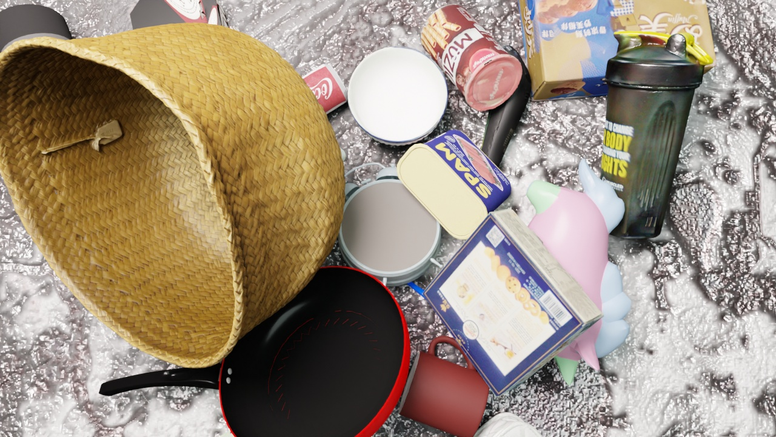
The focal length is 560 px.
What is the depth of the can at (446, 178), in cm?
64.3
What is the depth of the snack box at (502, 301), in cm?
59.0
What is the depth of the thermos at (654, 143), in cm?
61.6
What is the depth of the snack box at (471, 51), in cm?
65.5
